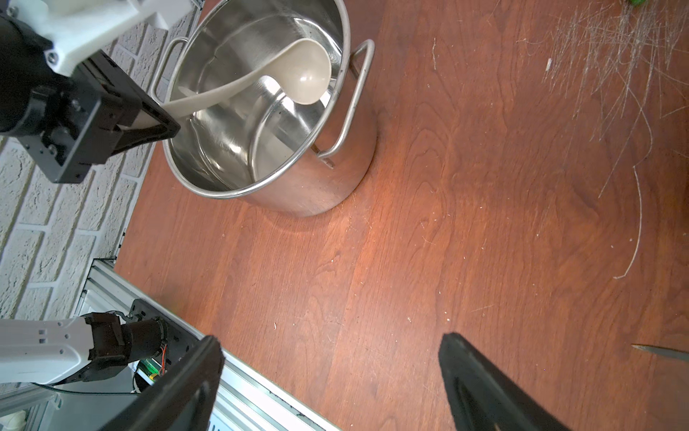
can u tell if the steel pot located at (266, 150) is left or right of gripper Left.
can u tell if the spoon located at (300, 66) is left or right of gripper Left.
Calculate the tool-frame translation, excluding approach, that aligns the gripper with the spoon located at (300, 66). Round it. 4 cm left; 10 cm up.
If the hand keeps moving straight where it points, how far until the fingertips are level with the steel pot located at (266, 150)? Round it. 39 cm.
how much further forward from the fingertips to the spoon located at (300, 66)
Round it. 28 cm.
